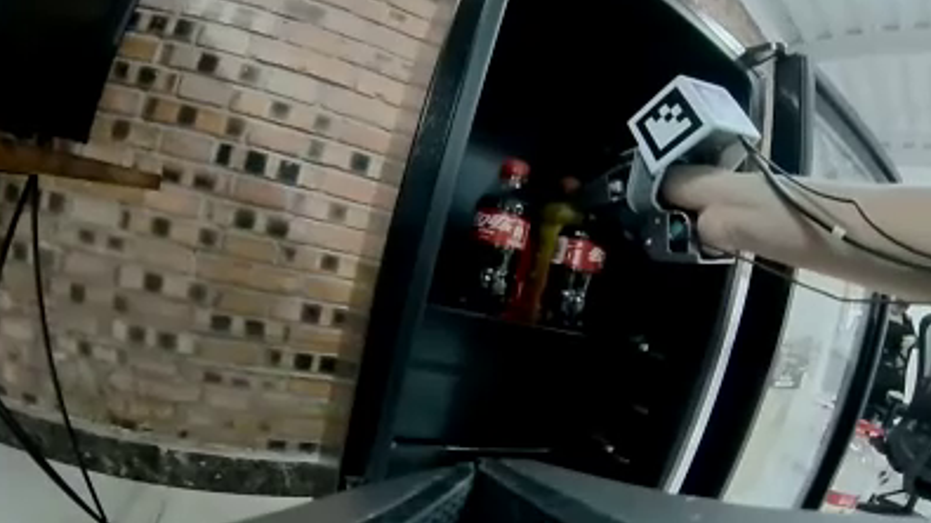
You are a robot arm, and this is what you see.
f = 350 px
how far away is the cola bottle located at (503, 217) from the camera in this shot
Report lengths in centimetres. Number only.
34.6
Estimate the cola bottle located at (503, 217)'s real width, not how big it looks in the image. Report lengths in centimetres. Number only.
5.7
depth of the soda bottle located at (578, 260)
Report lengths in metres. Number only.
0.393
